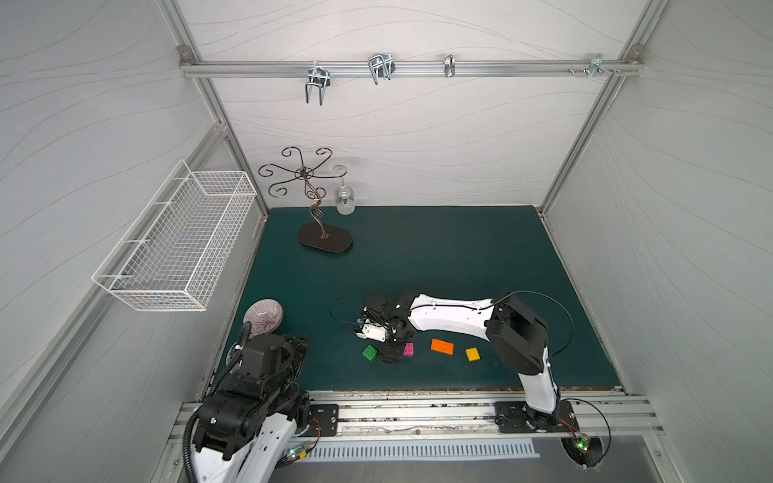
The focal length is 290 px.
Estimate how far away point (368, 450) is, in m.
0.712
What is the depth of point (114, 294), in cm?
55.9
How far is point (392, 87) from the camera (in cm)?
87.8
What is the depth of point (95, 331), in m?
0.523
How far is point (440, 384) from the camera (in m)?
0.810
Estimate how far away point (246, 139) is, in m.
1.022
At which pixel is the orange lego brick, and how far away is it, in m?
(446, 348), 0.864 m
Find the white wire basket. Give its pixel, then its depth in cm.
(177, 253), 69.7 cm
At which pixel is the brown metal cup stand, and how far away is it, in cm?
(330, 237), 112.2 cm
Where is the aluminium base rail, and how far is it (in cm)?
(469, 415), 76.4 cm
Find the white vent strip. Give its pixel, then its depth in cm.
(362, 449), 71.3 cm
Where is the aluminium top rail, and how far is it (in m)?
(191, 68), 0.783 m
